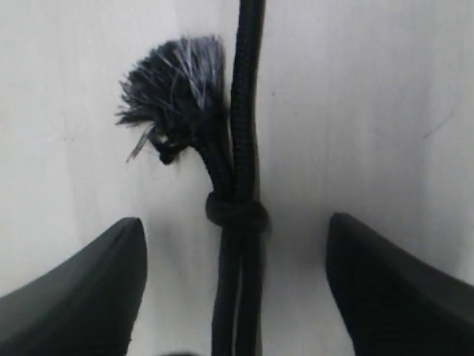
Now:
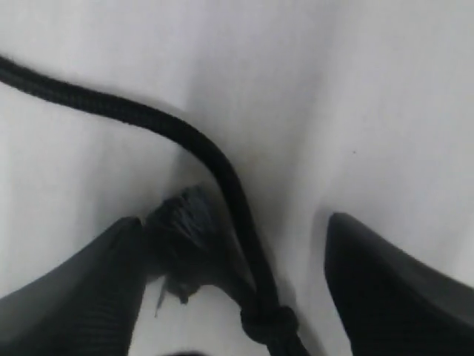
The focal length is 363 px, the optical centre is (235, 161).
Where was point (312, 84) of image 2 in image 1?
out of view
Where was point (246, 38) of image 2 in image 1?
out of view
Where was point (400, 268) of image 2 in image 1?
on the gripper
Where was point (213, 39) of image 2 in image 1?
out of view
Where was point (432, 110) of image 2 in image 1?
out of view
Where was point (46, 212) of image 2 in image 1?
out of view
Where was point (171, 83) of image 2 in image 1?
out of view
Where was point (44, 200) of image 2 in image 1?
out of view
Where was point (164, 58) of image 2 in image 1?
out of view
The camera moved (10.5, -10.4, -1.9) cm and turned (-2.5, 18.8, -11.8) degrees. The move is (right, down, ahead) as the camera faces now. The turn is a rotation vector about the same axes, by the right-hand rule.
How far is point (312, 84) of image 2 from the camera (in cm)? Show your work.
In image 1: out of view, so can't triangulate
Estimated depth ≈ 11.8 cm
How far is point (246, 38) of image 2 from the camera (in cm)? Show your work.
In image 1: out of view, so can't triangulate
Estimated depth ≈ 11.3 cm
